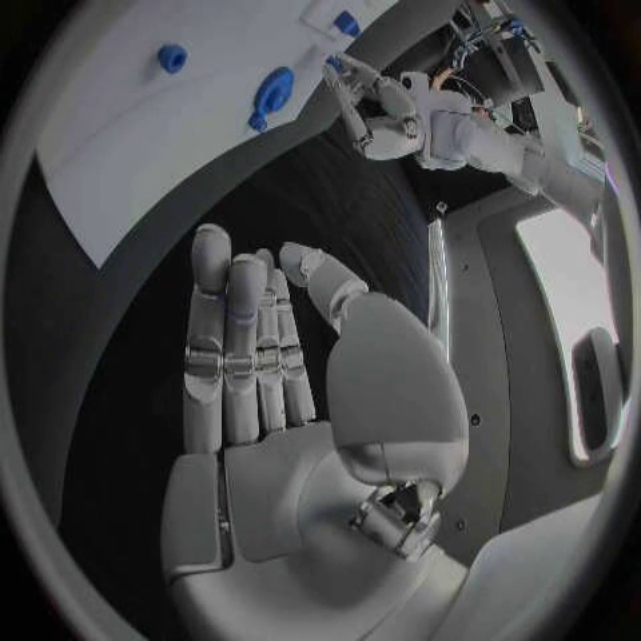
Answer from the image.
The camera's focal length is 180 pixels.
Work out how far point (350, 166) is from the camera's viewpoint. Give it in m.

1.24 m

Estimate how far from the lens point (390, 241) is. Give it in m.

1.40 m

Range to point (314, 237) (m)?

0.90 m

